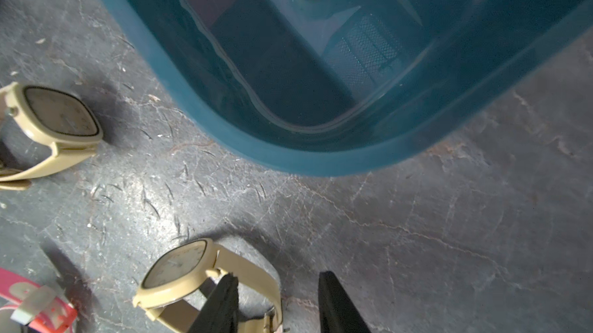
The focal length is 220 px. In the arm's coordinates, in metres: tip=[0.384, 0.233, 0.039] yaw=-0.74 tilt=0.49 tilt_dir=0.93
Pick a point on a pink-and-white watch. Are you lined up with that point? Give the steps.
Pink-and-white watch: pixel (37, 309)
Spot straight below the gripper: (280, 264)
Gap right in the image: about -0.125 m
Gap up in the image: about -0.020 m
Image right, in the arm's axes = (cos(yaw), sin(yaw)) = (cos(-0.74), sin(-0.74)) = (0.738, -0.674)
Image up, in the arm's axes = (-sin(yaw), cos(yaw)) = (0.674, 0.738)
Move = gap right * image right + gap up * image up = -0.125 * (0.738, -0.674) + (-0.020) * (0.674, 0.738) = (-0.106, 0.069) m
Target = tip + move = (0.384, 0.233) + (-0.106, 0.069) = (0.278, 0.302) m
Distance to move = sqrt((-0.106)^2 + 0.069^2) = 0.126 m
Lined up (within 0.02 m)? 0.126 >= 0.02, so no
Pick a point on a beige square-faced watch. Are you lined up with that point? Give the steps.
Beige square-faced watch: pixel (55, 119)
Spot straight below the gripper: (280, 264)
Gap right in the image: about -0.107 m
Gap up in the image: about 0.071 m
Image right, in the arm's axes = (cos(yaw), sin(yaw)) = (cos(-0.74), sin(-0.74)) = (0.738, -0.674)
Image up, in the arm's axes = (-sin(yaw), cos(yaw)) = (0.674, 0.738)
Move = gap right * image right + gap up * image up = -0.107 * (0.738, -0.674) + 0.071 * (0.674, 0.738) = (-0.031, 0.125) m
Target = tip + move = (0.384, 0.233) + (-0.031, 0.125) = (0.353, 0.358) m
Distance to move = sqrt((-0.031)^2 + 0.125^2) = 0.129 m
Lined up (within 0.02 m)? 0.129 >= 0.02, so no
